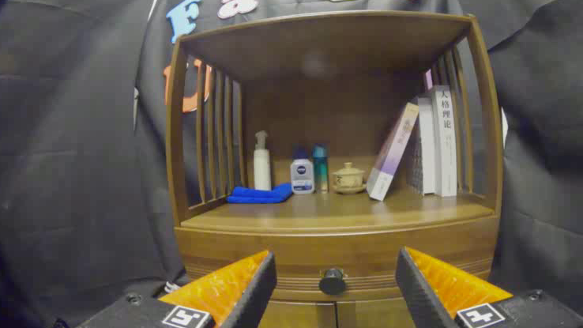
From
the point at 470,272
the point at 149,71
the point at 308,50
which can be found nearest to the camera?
the point at 470,272

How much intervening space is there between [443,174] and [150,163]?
1.254 metres

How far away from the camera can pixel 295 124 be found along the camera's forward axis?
0.740m

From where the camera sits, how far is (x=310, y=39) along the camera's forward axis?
0.448m

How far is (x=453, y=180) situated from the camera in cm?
44.9

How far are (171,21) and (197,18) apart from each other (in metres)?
0.192

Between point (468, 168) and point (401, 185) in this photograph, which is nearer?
point (468, 168)

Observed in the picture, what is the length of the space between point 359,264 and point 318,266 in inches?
2.44

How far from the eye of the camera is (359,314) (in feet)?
1.113

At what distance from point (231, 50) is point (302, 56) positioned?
0.557 feet

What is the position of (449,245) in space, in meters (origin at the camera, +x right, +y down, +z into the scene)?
(0.230, 0.147, 0.311)

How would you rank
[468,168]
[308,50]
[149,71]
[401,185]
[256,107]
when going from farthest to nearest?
1. [149,71]
2. [256,107]
3. [401,185]
4. [308,50]
5. [468,168]

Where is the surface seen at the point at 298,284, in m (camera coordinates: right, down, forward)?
(0.002, 0.221, 0.364)

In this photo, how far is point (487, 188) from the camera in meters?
0.324

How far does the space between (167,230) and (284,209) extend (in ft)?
3.235

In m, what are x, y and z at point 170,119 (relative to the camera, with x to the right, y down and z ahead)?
(-0.214, -0.083, 0.400)

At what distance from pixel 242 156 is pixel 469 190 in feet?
1.958

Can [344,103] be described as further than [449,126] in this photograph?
Yes

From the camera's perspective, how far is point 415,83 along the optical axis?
2.167 ft

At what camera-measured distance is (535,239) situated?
52.5cm

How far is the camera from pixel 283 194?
2.042 ft

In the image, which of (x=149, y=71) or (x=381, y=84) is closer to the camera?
(x=381, y=84)

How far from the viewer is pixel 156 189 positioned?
1.172 metres
